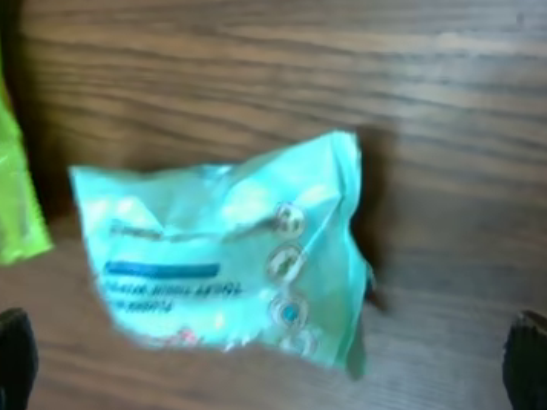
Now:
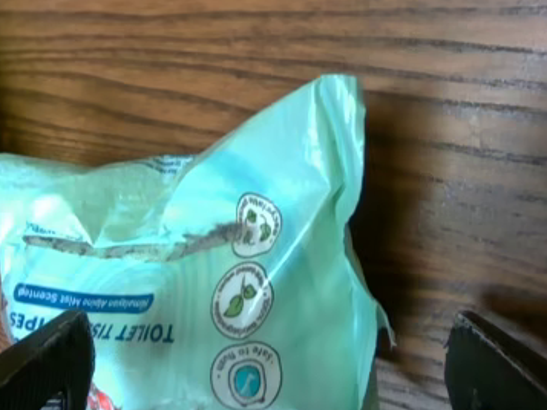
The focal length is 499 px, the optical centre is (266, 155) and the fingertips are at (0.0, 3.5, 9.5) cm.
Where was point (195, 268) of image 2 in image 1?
[249, 247]
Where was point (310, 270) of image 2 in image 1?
[326, 244]
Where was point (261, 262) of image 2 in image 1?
[298, 242]
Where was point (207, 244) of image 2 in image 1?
[255, 231]
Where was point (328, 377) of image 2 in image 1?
[337, 307]
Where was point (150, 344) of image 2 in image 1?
[225, 295]
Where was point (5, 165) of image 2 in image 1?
[87, 176]
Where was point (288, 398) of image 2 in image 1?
[314, 321]
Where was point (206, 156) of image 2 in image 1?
[248, 174]
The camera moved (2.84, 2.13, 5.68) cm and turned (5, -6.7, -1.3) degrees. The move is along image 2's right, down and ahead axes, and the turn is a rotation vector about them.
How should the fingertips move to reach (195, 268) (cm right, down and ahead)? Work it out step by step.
In image 1: (249, 247)
Lens distortion: small
With the camera's turn undone = (249, 247) rotated by (-5, 6.7, 1.3) degrees = (305, 293)
Shift in x = 305 - 195 = 110 px
Pixels from centre = 305 - 266 = 39 px
Depth = (focal length * move right - pixels from centre * move ahead) / shift = (499 * 2.84 - 39 * 5.68) / 110 = (1417.16 - 221.52) / 110 = 1195.64 / 110 = 10.9 cm
Right of the camera = (x - centre x) * depth / focal length = (195 - 266) * 10.9 / 499 = -1.6 cm
Down from the camera = (y - centre y) * depth / focal length = (268 - 155) * 10.9 / 499 = 2.5 cm
From the fingertips = (right, down, depth) - fingertips = (-1.6, 2.5, 10.9) - (0.0, 3.5, 9.5) = (-1.6, -1.0, 1.4) cm
Would the fingertips close on that exact spot? no
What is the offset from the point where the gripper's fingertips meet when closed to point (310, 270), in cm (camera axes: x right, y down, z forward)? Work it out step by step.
In image 1: (326, 244)
Lens distortion: small
With the camera's turn undone = (326, 244) rotated by (-5, 6.7, 1.3) degrees = (386, 294)
Shift in x = 386 - 310 = 76 px
Pixels from centre = 386 - 266 = 120 px
Depth = (focal length * move right - pixels from centre * move ahead) / shift = (499 * 2.84 - 120 * 5.68) / 76 = (1417.16 - 681.6) / 76 = 735.56 / 76 = 9.7 cm
Right of the camera = (x - centre x) * depth / focal length = (310 - 266) * 9.7 / 499 = 0.9 cm
Down from the camera = (y - centre y) * depth / focal length = (270 - 155) * 9.7 / 499 = 2.2 cm
From the fingertips = (right, down, depth) - fingertips = (0.9, 2.2, 9.7) - (0.0, 3.5, 9.5) = (0.9, -1.3, 0.2) cm
Would the fingertips close on that exact spot? maybe
